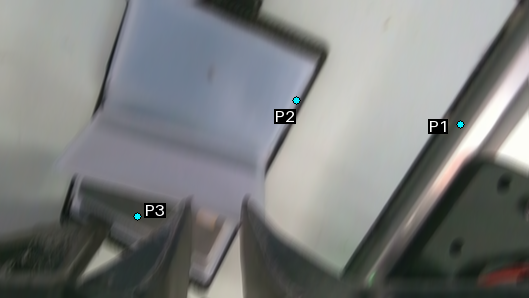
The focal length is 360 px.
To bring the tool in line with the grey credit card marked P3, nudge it left.
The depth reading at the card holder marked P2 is 0.190 metres.
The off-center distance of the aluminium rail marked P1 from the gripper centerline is 0.128 metres to the right.
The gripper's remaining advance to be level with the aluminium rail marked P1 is 0.055 metres.
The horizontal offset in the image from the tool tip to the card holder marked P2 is 0.043 metres to the right.
